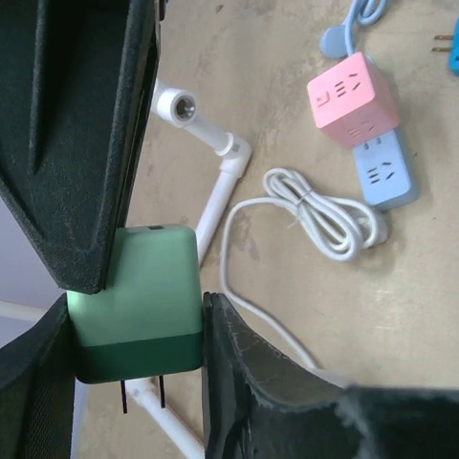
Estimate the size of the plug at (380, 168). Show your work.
Actual size ≈ 7.3 cm
Edges: (370, 140), (396, 207)
Apparent size = √((396 - 370)² + (207 - 140)²) = 72 px
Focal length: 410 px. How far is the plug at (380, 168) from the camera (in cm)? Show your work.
Distance = focal length · actual size / apparent size = 410 · 7.3 / 72 = 41.6 cm
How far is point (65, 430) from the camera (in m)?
0.10
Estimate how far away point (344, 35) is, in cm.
48.6
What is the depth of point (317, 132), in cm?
50.2
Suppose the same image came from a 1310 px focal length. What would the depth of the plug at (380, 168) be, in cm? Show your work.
Distance = focal length · actual size / apparent size = 1310 · 7.3 / 72 = 132.8 cm
